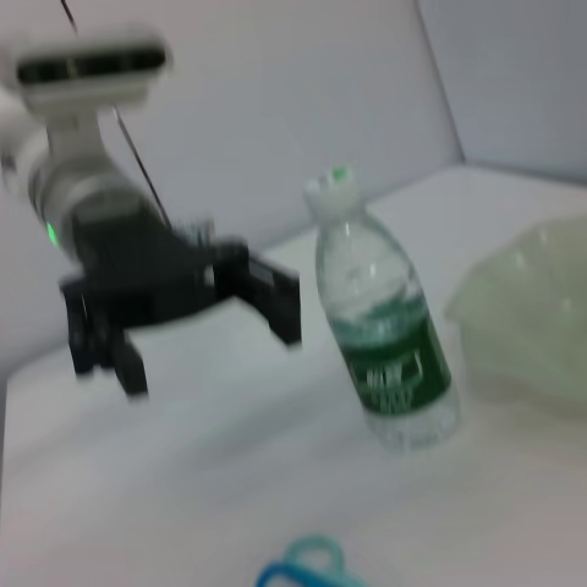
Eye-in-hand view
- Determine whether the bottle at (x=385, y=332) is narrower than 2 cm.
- No
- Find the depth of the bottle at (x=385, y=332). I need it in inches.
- 16.6 in
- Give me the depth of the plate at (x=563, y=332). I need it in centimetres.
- 50.6 cm
